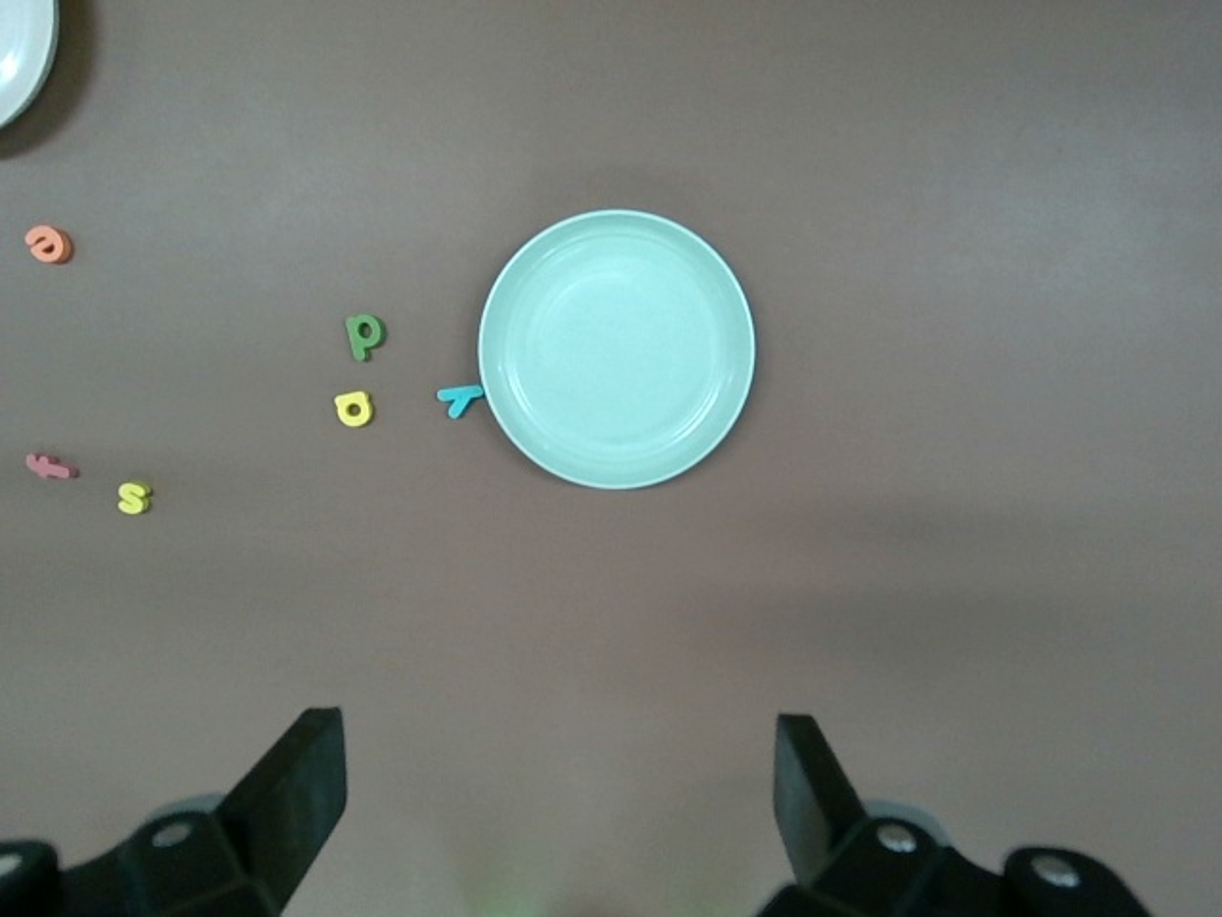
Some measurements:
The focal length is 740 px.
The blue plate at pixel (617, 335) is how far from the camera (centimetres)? Maybe 54.7 cm.
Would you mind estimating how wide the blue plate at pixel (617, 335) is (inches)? I'd say 7.7 in.
